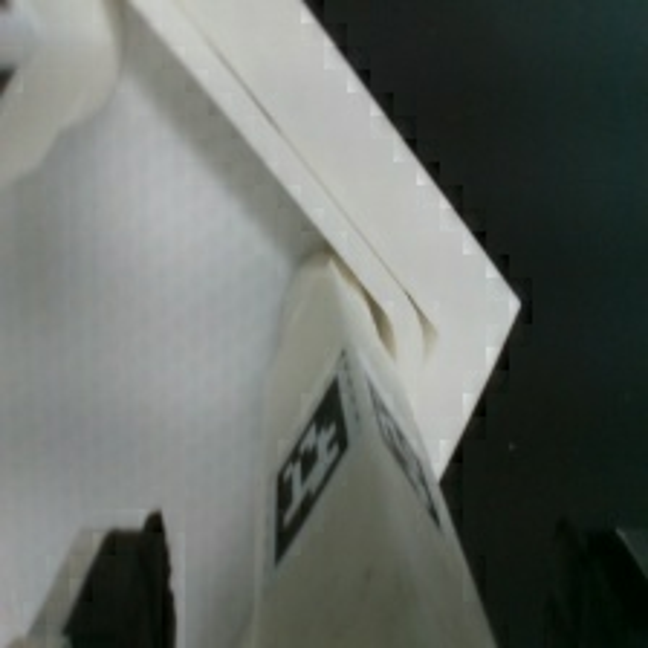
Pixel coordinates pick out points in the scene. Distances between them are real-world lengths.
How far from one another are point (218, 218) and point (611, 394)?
17.1 cm

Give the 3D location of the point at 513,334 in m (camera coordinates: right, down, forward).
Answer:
(0.076, 0.004, 0.189)

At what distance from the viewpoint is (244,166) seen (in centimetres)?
16.4

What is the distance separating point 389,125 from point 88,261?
10.9 cm

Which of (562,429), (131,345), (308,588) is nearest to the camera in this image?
(308,588)

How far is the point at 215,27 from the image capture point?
0.429 ft

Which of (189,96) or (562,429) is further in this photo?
(562,429)

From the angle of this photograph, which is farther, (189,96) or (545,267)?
(545,267)

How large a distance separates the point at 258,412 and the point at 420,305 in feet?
0.227

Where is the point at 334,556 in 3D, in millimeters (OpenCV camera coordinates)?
(1, 22, 74)

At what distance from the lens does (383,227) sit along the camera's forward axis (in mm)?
146

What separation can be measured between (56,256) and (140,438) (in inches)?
1.87

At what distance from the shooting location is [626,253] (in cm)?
18.8

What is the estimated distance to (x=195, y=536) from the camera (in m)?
0.187

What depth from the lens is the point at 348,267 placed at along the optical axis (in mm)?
150

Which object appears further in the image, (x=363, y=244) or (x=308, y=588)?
(x=363, y=244)

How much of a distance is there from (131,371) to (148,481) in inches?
1.05

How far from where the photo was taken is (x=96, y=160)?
0.520 ft

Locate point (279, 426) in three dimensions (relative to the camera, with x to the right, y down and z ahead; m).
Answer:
(-0.011, 0.014, 0.106)

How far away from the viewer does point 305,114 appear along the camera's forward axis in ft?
0.451

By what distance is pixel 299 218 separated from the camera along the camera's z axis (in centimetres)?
16.9

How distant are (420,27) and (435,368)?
0.069 m

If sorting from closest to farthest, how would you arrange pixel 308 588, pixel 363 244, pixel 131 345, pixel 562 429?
pixel 308 588 → pixel 363 244 → pixel 131 345 → pixel 562 429
